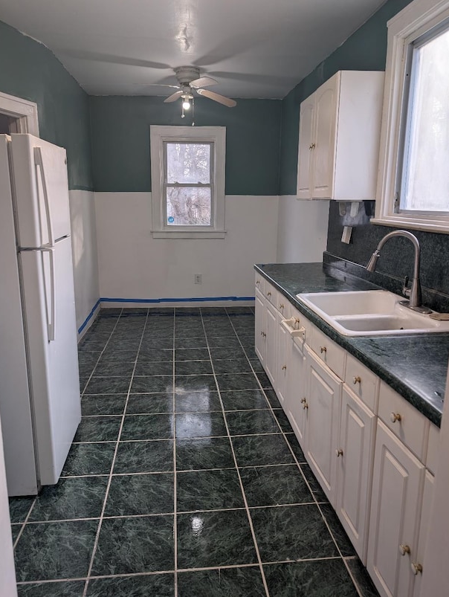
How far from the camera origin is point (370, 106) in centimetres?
255

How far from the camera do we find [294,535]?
1.87 meters

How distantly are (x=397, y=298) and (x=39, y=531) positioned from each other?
2.01m

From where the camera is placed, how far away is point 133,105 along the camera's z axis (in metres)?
5.05

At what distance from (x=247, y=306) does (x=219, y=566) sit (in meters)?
4.04

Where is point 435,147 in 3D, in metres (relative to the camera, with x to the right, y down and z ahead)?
(1.06, -0.76, 2.22)

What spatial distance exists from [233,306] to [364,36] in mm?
3412

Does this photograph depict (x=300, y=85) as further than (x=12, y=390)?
Yes

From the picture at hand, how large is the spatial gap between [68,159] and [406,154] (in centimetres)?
297

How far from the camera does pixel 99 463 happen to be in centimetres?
237

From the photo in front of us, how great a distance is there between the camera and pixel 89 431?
8.81ft

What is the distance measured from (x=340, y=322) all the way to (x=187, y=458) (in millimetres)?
1108

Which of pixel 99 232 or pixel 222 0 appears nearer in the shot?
pixel 222 0

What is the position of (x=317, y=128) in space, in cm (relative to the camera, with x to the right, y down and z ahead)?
(61, -113, 293)

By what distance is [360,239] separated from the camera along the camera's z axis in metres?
2.98

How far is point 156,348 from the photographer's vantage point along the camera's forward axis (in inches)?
163

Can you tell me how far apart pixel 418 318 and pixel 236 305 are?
3.76 m

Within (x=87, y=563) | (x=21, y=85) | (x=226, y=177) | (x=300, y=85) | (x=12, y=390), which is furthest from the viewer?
(x=226, y=177)

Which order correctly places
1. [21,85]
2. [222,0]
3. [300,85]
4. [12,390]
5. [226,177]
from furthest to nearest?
[226,177], [300,85], [21,85], [222,0], [12,390]

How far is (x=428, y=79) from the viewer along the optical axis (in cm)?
225

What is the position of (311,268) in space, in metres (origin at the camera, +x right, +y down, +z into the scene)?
(0.66, -0.23, 3.40)

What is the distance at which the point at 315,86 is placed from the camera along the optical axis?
3924mm

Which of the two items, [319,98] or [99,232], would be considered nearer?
[319,98]
